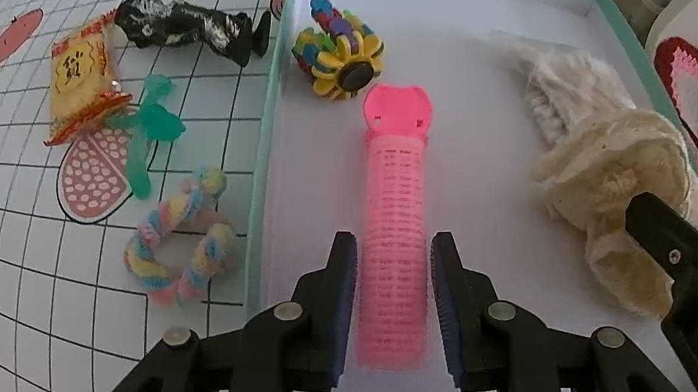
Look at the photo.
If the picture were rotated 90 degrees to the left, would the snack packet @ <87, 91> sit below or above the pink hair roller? below
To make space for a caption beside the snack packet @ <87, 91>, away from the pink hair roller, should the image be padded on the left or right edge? left
